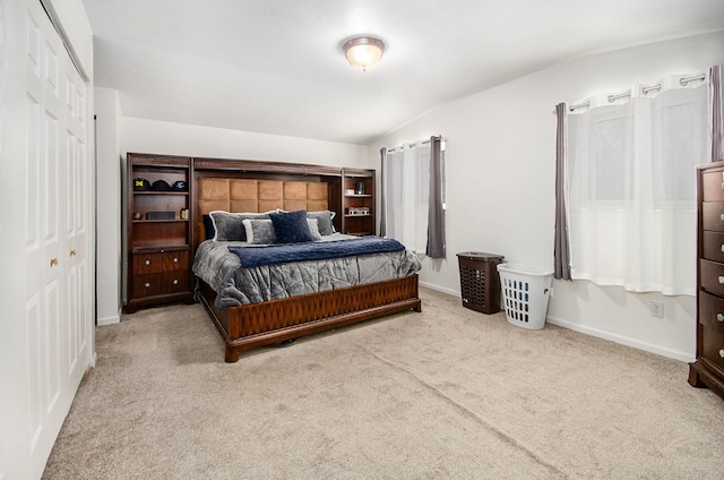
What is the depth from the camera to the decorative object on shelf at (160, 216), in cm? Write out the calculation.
Edge pixels: (145, 215), (176, 215)
Physical span across the view ≈ 36.5 cm
Span in the image = 176 - 145 = 31 px
Focal length ≈ 340 px
Depth = focal length * physical span / span in the image = 340 * 36.5 / 31 = 400.3 cm
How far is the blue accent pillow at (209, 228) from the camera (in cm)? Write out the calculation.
Edge pixels: (207, 213), (210, 239)
Physical span across the view ≈ 33.6 cm
Span in the image = sqrt((210 - 207)^2 + (239 - 213)^2) = 26 px
Depth = focal length * physical span / span in the image = 340 * 33.6 / 26 = 439.4 cm
